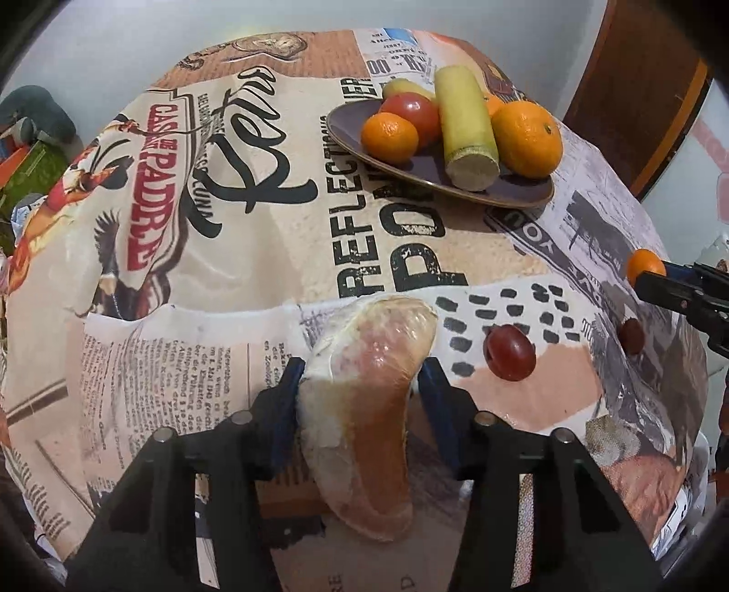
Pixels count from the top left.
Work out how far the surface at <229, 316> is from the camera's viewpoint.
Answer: 12.8 cm
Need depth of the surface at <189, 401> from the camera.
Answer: 9.7 cm
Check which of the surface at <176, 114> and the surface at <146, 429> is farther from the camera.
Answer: The surface at <176, 114>
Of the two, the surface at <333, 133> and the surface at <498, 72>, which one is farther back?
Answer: The surface at <498, 72>
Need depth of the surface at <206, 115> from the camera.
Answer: 21.9 cm
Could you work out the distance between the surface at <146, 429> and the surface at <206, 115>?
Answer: 29.3 cm
